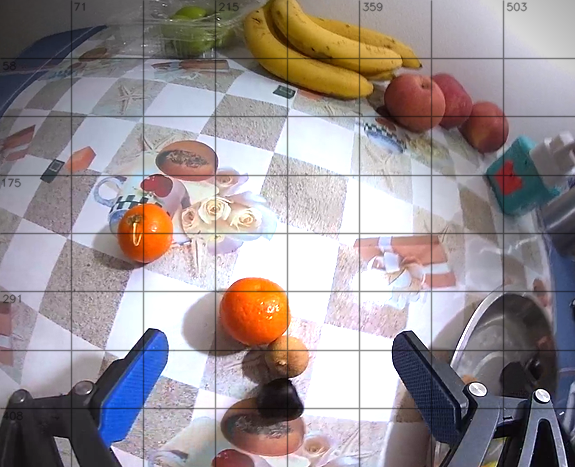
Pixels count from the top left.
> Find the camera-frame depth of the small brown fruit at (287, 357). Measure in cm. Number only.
13.6
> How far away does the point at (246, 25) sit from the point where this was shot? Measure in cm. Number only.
24.2
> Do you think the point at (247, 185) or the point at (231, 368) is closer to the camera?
point at (231, 368)
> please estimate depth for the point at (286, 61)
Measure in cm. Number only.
24.8
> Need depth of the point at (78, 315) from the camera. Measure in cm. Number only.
13.5
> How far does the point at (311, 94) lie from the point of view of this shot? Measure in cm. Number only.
27.1
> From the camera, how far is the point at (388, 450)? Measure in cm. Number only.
13.7
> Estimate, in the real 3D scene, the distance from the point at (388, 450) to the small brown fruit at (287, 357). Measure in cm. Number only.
11.4
